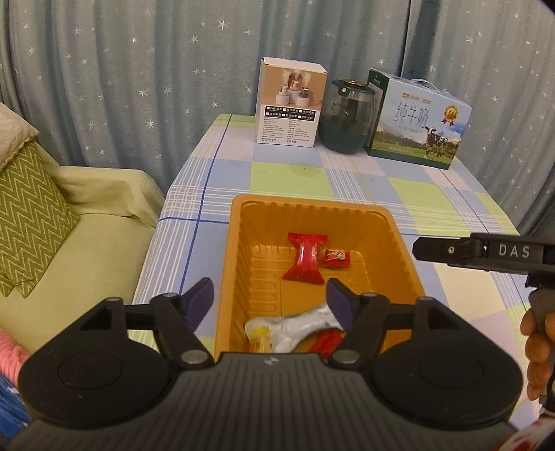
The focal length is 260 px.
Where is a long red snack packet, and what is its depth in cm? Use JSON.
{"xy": [305, 258], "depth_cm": 30.8}
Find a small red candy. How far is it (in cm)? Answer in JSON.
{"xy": [336, 258], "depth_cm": 33.1}
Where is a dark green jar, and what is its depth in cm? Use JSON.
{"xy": [347, 118], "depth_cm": 52.5}
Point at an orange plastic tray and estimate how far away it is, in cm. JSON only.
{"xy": [394, 239], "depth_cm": 30.1}
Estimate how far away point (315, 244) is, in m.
0.320
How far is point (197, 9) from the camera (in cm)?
52.0
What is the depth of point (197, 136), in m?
0.807
